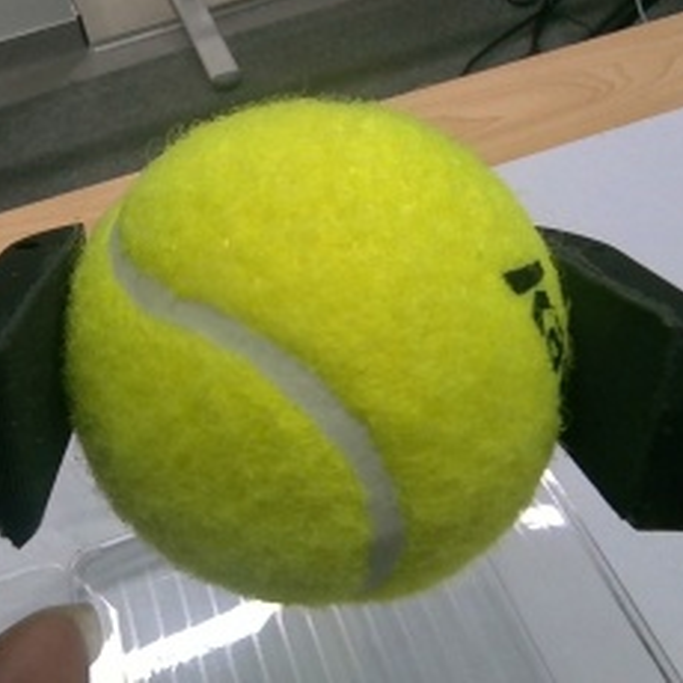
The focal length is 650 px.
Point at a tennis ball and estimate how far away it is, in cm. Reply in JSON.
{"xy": [316, 360], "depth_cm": 7.2}
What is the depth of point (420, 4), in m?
1.608
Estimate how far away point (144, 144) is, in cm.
136.9
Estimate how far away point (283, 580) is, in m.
0.083
